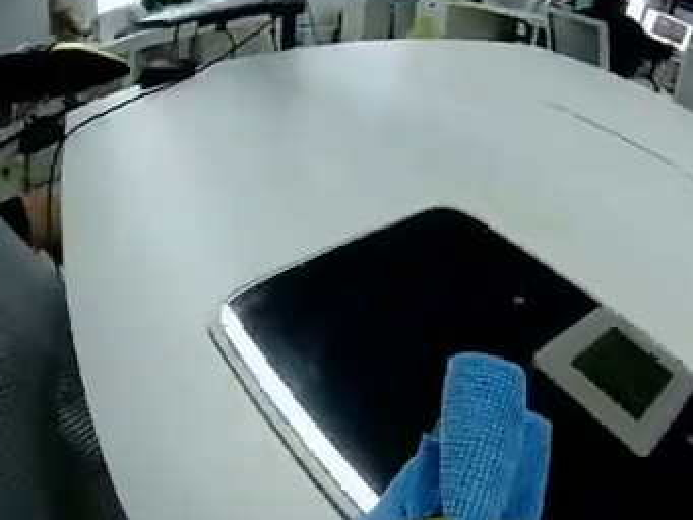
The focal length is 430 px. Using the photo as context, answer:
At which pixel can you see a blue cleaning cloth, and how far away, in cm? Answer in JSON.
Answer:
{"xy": [474, 439], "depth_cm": 10.3}

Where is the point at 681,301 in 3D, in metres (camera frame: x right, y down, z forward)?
(0.200, 0.018, 0.200)

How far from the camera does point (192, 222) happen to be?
26.4 cm

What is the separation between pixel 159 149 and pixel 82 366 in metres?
0.253

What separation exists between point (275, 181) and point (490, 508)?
0.847 feet

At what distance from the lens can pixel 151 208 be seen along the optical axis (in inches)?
11.13

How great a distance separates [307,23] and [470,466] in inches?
204.21

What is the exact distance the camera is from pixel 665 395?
14.2 cm

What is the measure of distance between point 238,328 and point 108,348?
0.070m

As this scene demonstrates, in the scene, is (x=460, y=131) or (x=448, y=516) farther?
(x=460, y=131)

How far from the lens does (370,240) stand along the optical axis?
23.2cm

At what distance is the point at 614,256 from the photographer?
23.3 centimetres

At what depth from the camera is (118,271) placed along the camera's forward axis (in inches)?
9.01

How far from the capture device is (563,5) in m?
3.412

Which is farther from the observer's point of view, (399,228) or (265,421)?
(399,228)

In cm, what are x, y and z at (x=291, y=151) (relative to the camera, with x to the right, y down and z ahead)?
(-4.7, -8.9, 34.4)

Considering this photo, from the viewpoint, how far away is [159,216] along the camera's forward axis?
27.3 centimetres

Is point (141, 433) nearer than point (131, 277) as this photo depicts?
Yes
